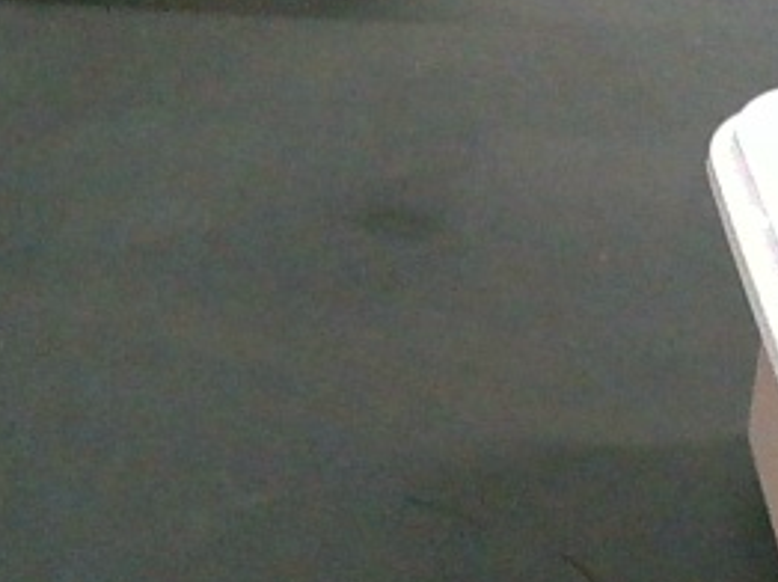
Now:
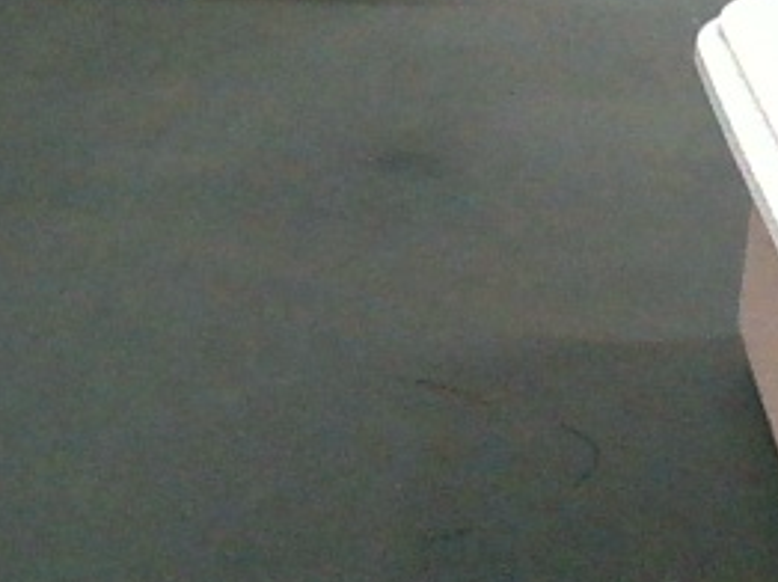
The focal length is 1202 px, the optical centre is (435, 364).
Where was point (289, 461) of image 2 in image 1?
out of view
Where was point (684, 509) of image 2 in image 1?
out of view
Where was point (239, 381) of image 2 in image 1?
[212, 498]
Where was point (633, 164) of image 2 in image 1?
[633, 218]
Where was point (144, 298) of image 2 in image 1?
[112, 391]
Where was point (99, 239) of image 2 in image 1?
[66, 315]
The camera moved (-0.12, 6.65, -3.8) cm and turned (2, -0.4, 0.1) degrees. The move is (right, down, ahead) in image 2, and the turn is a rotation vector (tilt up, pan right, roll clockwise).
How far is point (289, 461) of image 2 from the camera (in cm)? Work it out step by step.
In image 1: out of view, so can't triangulate
Depth ~ 48.8 cm
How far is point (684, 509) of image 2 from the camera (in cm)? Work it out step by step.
In image 1: out of view, so can't triangulate
Depth ~ 46.6 cm
